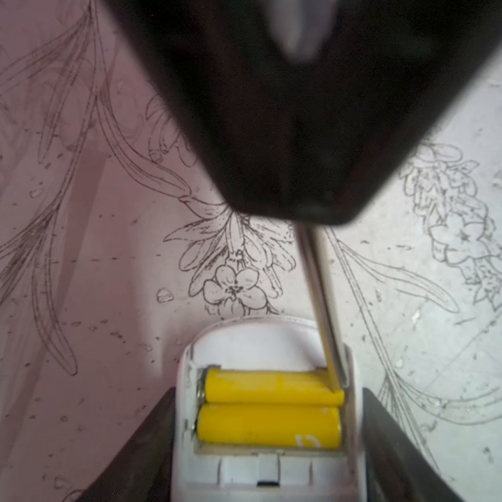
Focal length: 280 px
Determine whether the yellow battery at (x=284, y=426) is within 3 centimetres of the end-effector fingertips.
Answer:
yes
